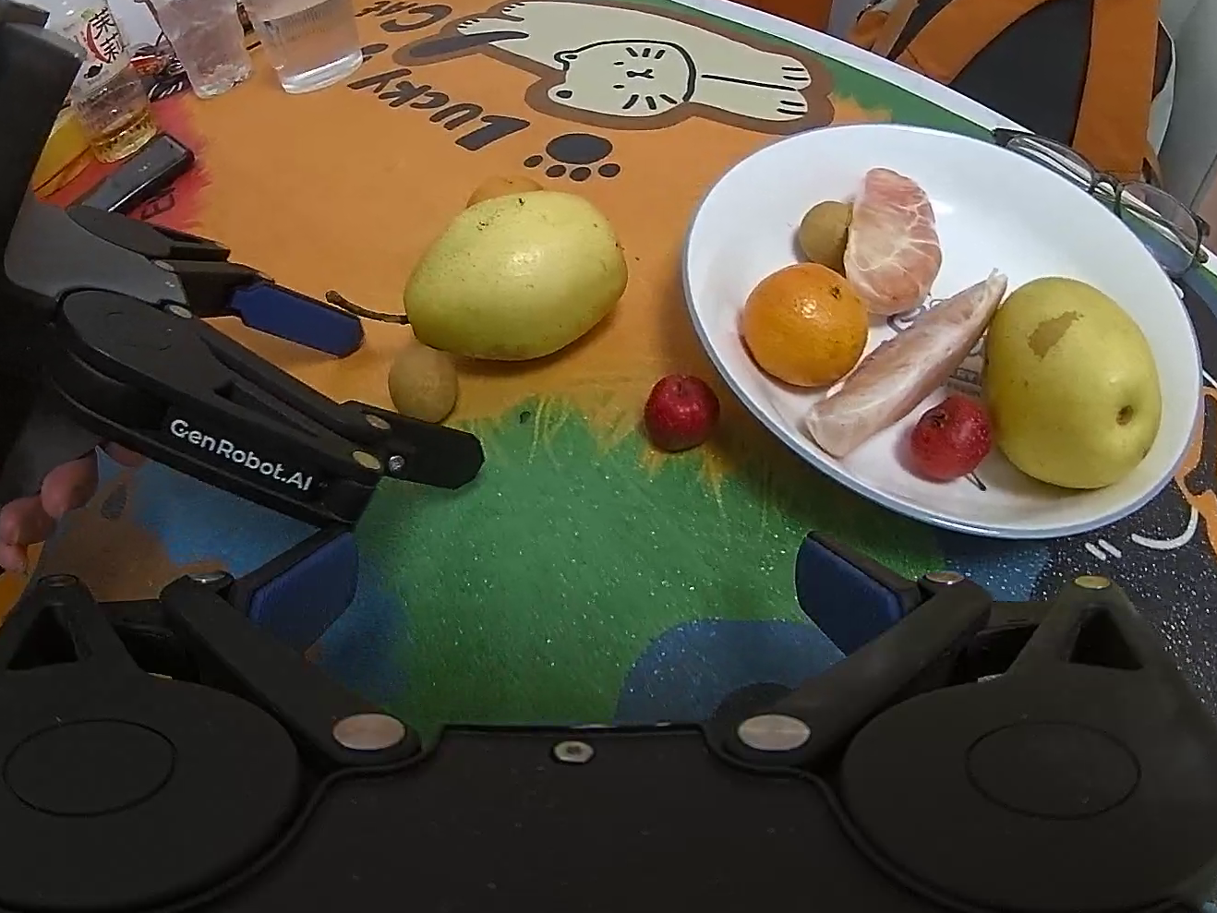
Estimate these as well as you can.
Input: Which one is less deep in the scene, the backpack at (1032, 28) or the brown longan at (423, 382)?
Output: the brown longan
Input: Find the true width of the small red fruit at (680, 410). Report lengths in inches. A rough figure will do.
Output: 1 in
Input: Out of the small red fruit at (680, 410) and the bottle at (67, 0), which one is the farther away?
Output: the bottle
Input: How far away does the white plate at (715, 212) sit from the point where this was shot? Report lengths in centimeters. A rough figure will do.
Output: 25 cm
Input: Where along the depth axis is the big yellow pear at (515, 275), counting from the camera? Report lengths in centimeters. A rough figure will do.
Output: 22 cm
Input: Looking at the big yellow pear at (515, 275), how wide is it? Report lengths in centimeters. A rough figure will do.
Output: 7 cm
